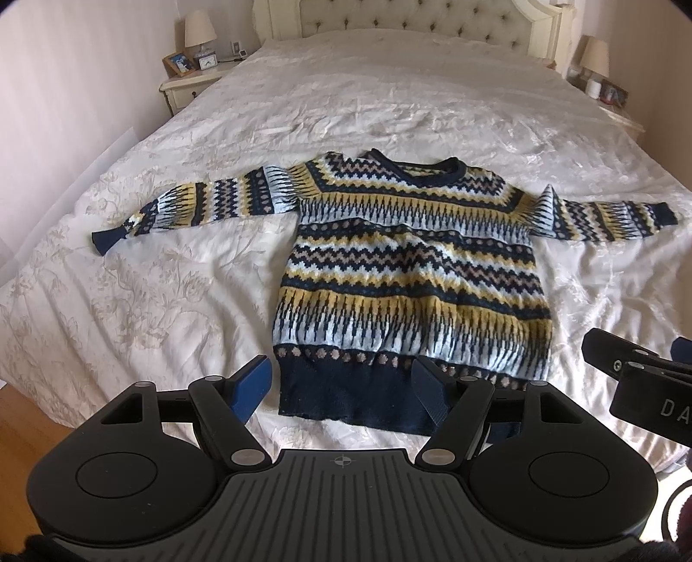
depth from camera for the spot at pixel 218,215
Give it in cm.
About 51.0 cm
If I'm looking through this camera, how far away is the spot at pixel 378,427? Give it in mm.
About 319 mm
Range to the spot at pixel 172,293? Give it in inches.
About 16.3 in
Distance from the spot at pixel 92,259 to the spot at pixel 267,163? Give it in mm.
About 388 mm
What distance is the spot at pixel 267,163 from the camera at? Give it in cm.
About 60.4 cm
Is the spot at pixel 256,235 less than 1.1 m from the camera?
Yep
